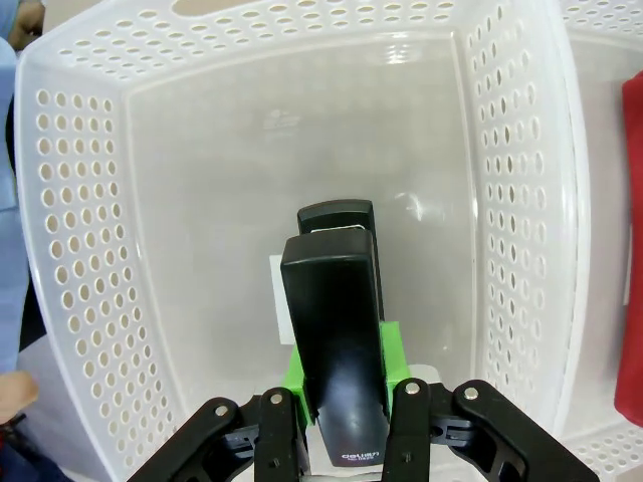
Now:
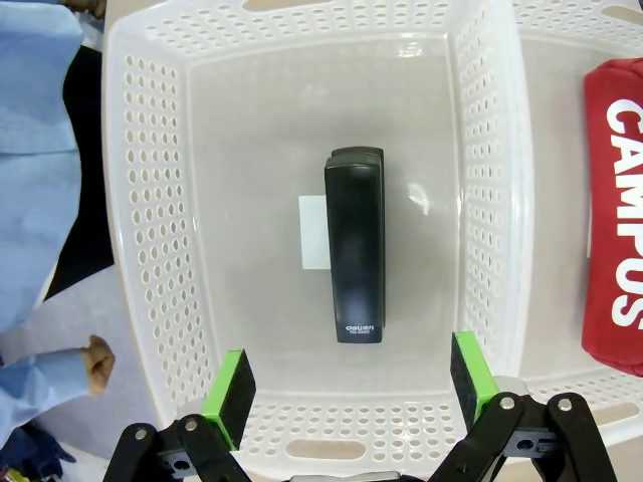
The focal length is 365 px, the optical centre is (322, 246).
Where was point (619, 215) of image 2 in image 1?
out of view
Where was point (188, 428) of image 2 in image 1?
on the gripper
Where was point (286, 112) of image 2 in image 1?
[248, 147]
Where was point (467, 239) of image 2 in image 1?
[487, 299]
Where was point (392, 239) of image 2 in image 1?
[391, 304]
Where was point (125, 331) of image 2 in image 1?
hidden
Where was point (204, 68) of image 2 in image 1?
[145, 95]
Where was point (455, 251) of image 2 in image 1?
[471, 313]
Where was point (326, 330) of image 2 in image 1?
hidden
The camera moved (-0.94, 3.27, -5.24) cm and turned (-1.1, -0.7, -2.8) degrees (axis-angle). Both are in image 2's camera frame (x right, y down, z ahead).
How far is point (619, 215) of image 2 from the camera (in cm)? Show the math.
In image 1: out of view, so can't triangulate
Depth by eye: about 18.2 cm
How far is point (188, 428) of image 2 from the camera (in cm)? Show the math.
In image 1: it moves with the camera, so can't triangulate
Depth by eye: about 8.9 cm
